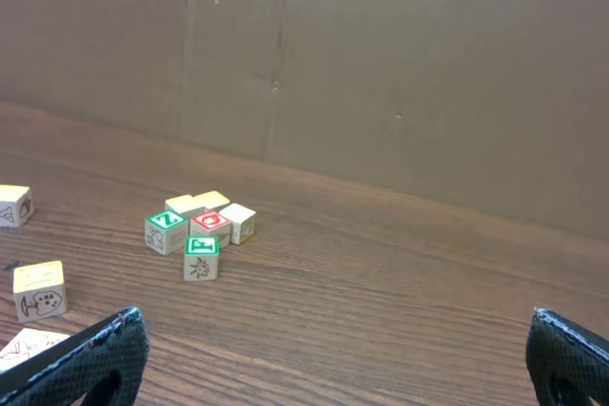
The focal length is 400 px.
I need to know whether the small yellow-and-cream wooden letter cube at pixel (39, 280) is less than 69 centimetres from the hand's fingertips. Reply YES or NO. YES
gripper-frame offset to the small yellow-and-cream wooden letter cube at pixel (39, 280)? 22.4 centimetres left, 11.7 centimetres down, 16.6 centimetres forward
